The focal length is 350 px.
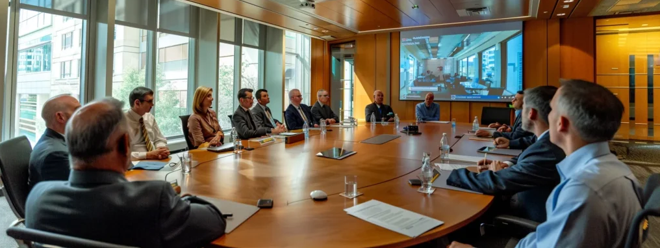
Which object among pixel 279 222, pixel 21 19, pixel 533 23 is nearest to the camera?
pixel 279 222

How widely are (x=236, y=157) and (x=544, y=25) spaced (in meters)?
7.25

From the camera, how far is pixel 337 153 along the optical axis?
9.77 feet

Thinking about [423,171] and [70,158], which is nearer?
[70,158]

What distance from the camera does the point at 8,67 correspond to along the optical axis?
14.9 feet

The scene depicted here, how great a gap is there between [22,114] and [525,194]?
6.04 meters

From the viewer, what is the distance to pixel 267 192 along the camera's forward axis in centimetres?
183

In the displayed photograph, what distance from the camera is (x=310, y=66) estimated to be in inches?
396

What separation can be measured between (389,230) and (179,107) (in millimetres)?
6620

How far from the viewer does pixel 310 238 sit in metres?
1.25

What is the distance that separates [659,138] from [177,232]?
8.91 meters

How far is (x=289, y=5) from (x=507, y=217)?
16.7ft

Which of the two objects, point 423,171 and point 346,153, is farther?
point 346,153

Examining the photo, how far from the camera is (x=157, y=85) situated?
6.58 meters

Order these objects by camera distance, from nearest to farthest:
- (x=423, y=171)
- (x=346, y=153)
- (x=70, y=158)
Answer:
(x=70, y=158) < (x=423, y=171) < (x=346, y=153)

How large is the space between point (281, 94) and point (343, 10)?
3079 millimetres

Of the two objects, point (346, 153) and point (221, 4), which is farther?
point (221, 4)

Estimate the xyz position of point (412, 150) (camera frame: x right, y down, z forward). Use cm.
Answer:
(77, 25, 323)

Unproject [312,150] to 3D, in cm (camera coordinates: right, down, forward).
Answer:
(-16, 24, 322)

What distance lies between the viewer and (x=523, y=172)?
1781 millimetres

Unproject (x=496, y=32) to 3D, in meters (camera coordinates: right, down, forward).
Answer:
(3.67, -2.02, 7.66)

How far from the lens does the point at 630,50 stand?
6937 millimetres

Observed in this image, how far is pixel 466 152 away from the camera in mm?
3131
